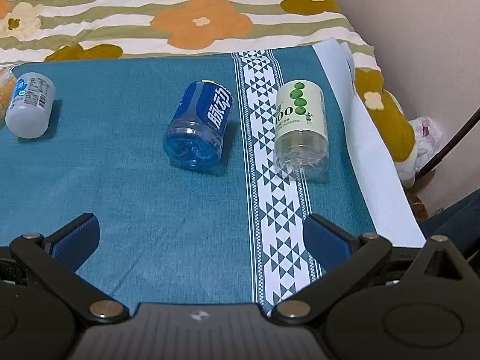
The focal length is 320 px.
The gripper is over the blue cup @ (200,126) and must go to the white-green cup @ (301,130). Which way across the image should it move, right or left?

right

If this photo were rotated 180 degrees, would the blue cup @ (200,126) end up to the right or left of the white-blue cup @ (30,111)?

left

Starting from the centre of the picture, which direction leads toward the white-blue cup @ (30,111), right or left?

left

